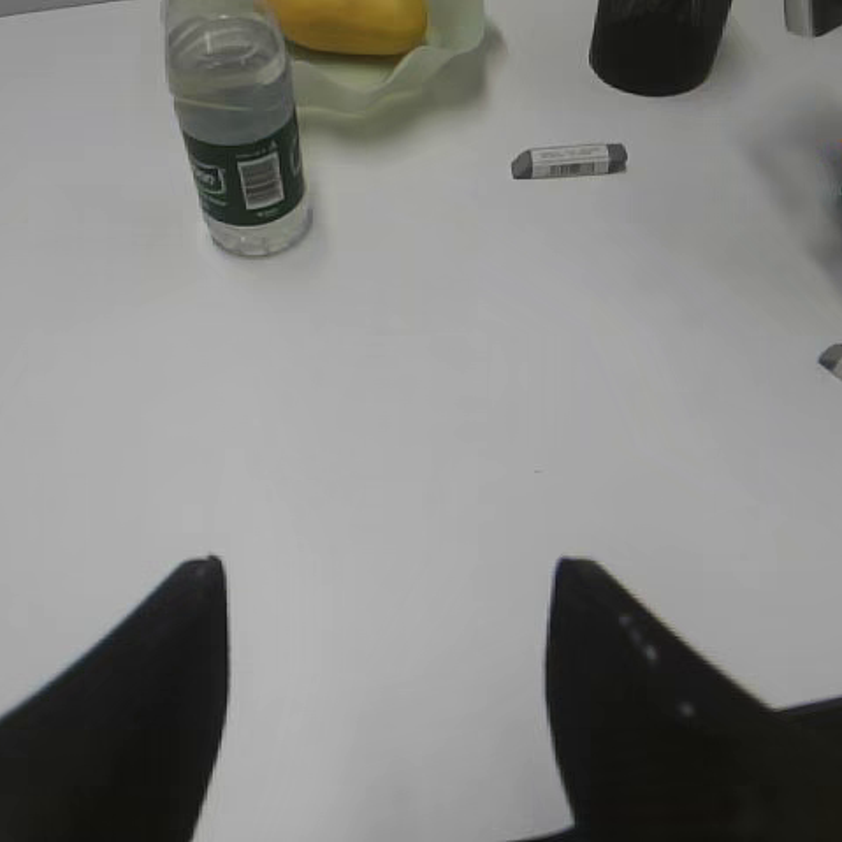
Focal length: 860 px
In this image, the bottle sits on the gripper's left.
Seen from the hand camera, aiming at the bottle calls for a shift up.
The forward distance from the fingertips along the gripper's pointing direction to the bottle is 33.5 cm.
